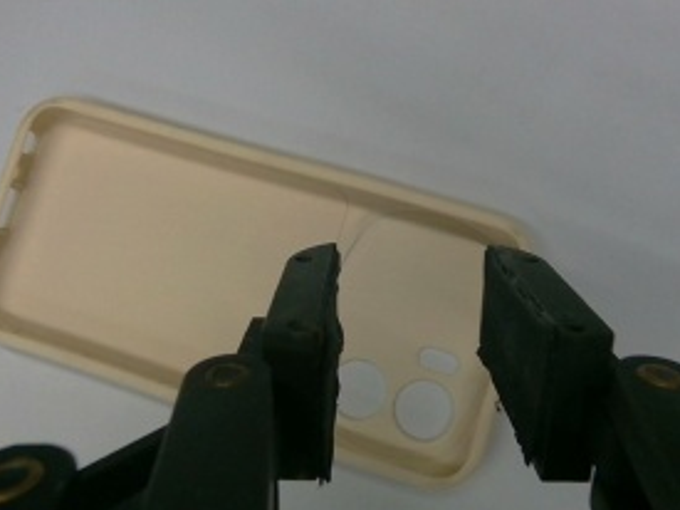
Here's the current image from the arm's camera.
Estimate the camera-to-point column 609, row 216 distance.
159mm.
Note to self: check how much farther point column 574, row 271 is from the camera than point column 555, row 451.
87mm.
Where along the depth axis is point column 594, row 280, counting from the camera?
158mm.
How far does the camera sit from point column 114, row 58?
186mm.
